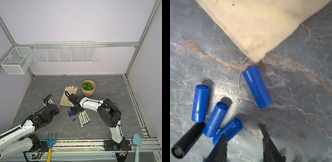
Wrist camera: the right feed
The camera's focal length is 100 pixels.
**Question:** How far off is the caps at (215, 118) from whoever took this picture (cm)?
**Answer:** approximately 9.5 cm

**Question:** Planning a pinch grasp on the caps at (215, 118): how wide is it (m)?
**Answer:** approximately 0.013 m

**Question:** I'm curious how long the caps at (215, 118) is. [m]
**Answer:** approximately 0.037 m

